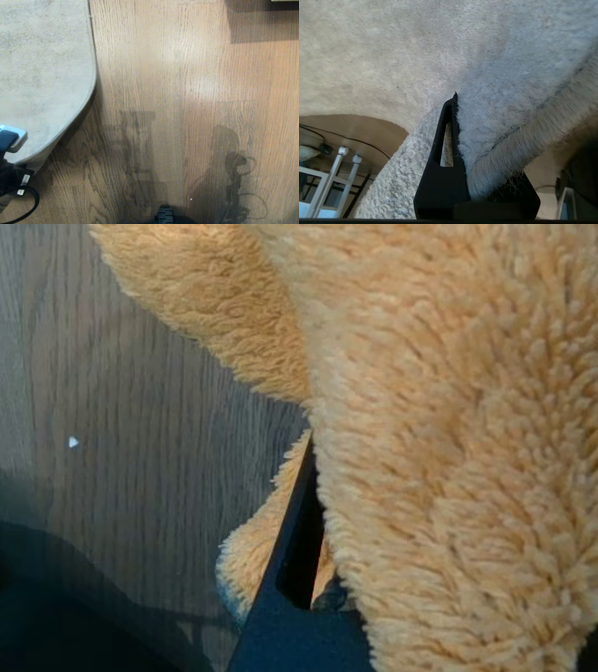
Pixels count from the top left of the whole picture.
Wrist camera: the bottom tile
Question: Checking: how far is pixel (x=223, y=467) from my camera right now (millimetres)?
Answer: around 502 millimetres

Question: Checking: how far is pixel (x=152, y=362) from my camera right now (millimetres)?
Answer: around 477 millimetres

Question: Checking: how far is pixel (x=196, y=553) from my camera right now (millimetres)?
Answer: around 535 millimetres

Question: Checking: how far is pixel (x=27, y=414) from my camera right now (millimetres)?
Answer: around 509 millimetres

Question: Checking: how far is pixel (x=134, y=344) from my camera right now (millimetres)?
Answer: around 474 millimetres

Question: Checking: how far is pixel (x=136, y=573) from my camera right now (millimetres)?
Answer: around 552 millimetres

